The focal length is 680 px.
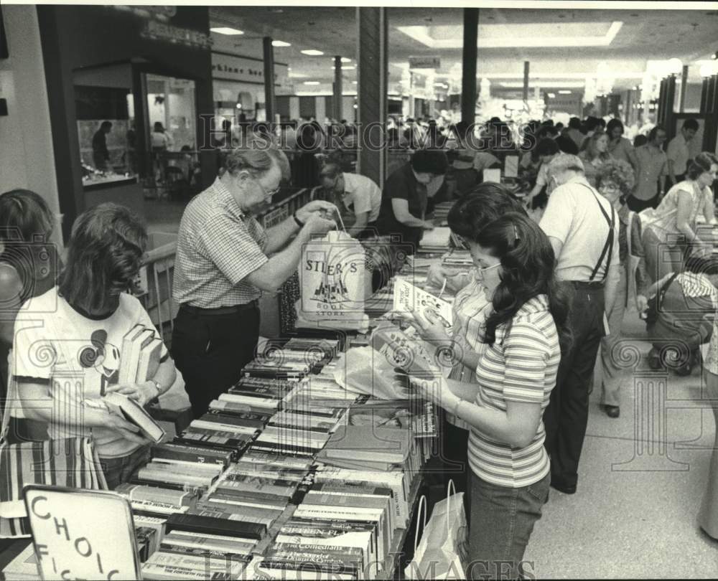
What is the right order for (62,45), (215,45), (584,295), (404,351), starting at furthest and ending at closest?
(215,45)
(62,45)
(584,295)
(404,351)

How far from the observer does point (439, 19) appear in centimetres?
1348

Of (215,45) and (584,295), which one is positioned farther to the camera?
(215,45)

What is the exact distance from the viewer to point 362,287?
3.00 metres

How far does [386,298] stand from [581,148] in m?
5.25

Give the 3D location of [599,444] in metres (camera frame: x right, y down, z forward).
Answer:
(1.41, 0.91, 3.98)

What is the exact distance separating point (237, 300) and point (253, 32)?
14150mm

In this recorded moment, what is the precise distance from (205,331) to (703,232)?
459 cm

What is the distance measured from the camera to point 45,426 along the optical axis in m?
2.04

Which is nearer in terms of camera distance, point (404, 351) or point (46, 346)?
point (46, 346)

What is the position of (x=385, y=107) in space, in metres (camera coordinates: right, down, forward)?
(0.24, -1.69, 6.25)

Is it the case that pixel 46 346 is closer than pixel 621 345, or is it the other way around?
pixel 46 346

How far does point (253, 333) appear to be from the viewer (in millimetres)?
2844

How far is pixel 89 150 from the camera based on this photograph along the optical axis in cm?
682

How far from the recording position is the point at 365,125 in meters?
6.04

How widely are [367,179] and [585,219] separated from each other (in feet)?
7.81

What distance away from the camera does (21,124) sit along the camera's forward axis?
545 centimetres

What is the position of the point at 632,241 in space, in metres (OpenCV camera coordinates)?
(1.77, -0.32, 4.38)

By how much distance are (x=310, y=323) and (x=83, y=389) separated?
127cm

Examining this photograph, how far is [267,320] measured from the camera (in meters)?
3.59

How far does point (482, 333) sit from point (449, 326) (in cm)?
36

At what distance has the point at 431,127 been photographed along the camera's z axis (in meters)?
11.6

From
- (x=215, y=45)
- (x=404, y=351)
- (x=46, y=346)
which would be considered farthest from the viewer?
(x=215, y=45)
